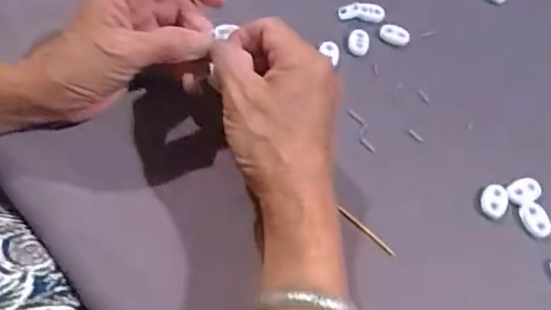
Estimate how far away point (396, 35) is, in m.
0.414
